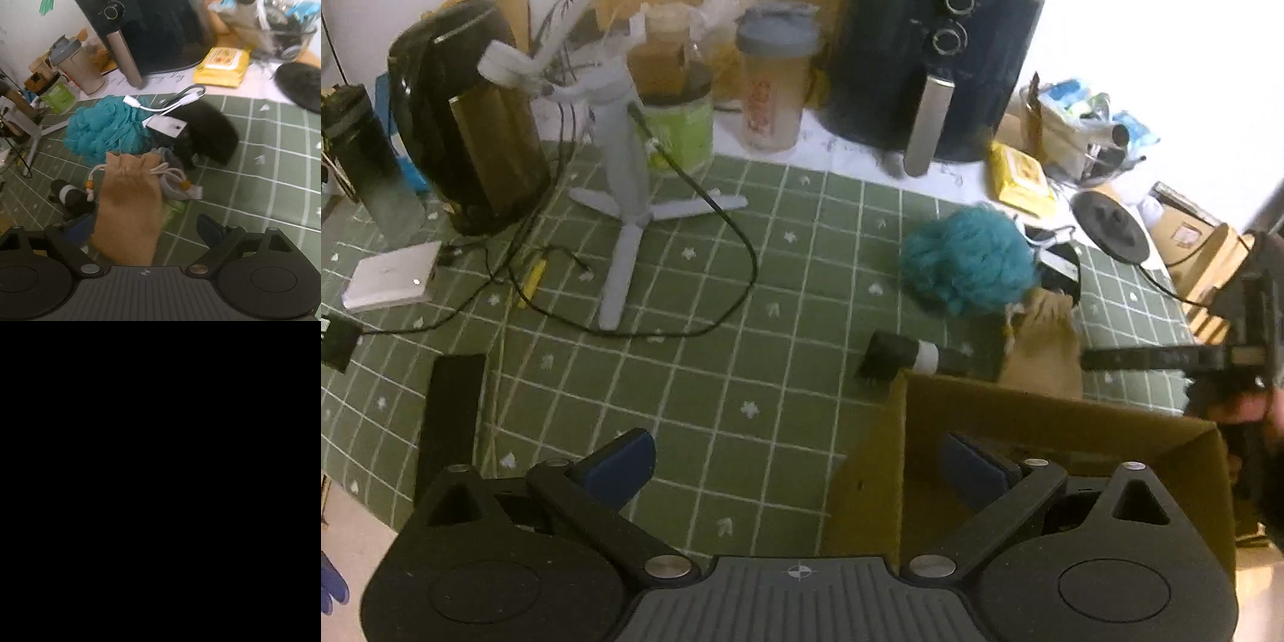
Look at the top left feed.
camera range to the grey pouch at x=172, y=187:
19.1 cm
Distance (the grey pouch at x=172, y=187, the tan drawstring pouch at x=130, y=210):
5.1 cm
proximity winner the tan drawstring pouch at x=130, y=210 vs the point at x=250, y=116:
the tan drawstring pouch at x=130, y=210
